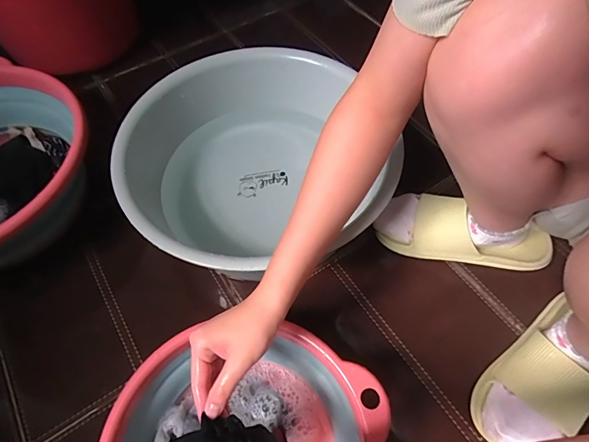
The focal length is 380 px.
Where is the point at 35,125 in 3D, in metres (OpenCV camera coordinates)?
(-0.462, -0.170, 0.678)

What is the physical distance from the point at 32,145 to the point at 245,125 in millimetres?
369

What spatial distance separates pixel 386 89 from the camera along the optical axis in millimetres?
331

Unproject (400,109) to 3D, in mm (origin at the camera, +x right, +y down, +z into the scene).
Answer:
(98, -102, 350)

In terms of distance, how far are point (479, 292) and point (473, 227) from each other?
0.11 metres

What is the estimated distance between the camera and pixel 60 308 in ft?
2.15

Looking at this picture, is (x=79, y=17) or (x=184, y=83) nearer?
(x=184, y=83)

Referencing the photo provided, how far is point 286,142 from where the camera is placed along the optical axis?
671mm

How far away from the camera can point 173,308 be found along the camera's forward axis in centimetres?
74.3

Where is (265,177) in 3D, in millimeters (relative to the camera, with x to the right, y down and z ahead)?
(-49, -73, 645)

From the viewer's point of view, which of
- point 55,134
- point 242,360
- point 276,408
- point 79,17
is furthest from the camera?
point 79,17

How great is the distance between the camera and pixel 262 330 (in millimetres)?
336

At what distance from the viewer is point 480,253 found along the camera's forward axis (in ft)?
1.84

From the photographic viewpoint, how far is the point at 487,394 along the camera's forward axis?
1.533 feet

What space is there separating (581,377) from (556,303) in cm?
10.8

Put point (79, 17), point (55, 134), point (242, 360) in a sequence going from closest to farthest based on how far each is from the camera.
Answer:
1. point (242, 360)
2. point (55, 134)
3. point (79, 17)

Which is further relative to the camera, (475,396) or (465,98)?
(475,396)

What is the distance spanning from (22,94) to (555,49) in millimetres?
748

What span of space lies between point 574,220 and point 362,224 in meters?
0.22

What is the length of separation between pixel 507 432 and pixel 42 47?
3.829ft

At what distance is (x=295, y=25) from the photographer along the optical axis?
3.103ft

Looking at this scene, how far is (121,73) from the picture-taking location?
0.81 m

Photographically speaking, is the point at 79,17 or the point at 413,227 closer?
the point at 413,227
